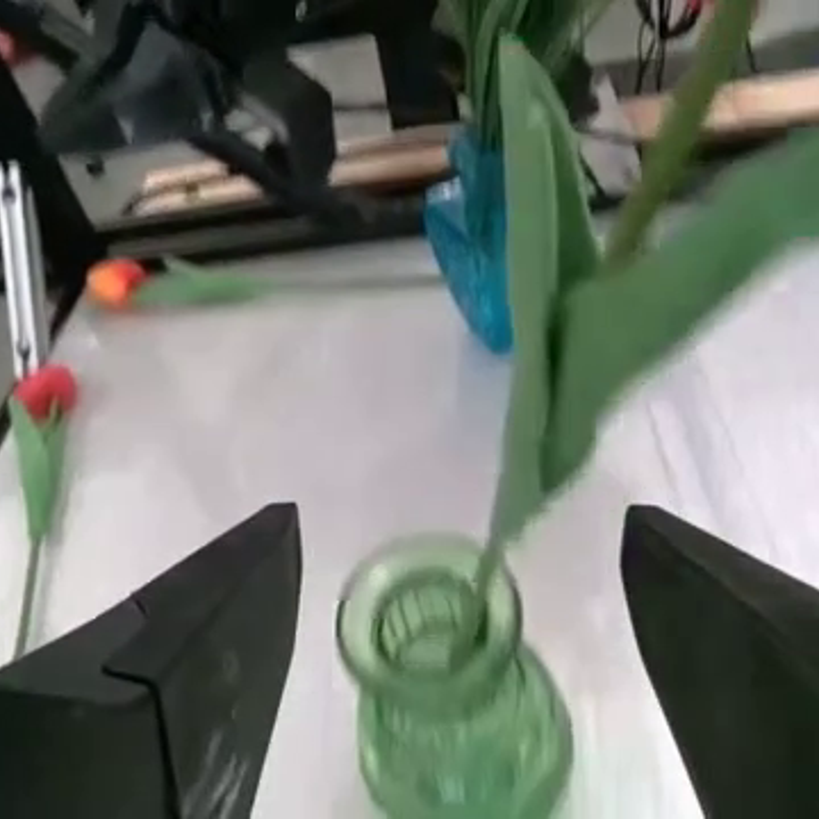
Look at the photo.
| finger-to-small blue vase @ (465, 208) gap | 32.3 cm |
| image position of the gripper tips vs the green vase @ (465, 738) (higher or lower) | higher |
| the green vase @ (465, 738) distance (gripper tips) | 13.4 cm |
